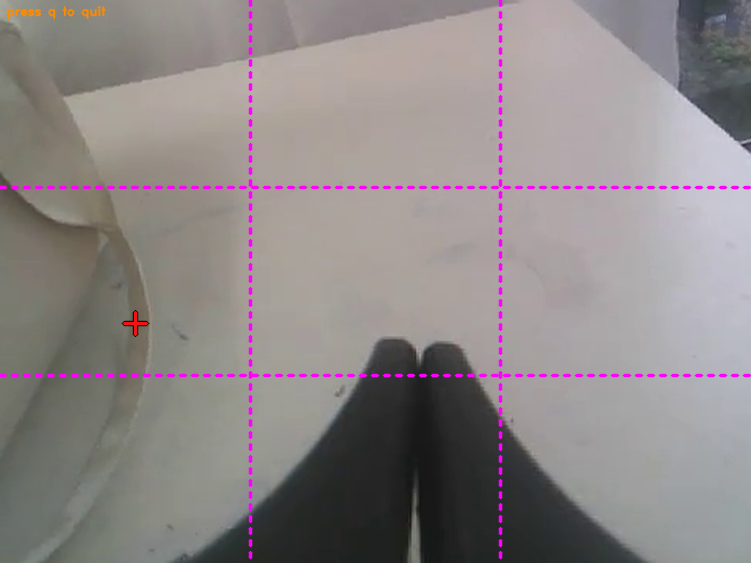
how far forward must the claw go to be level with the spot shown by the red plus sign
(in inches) 10.6
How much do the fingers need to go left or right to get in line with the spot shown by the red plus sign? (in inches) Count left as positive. 5.9
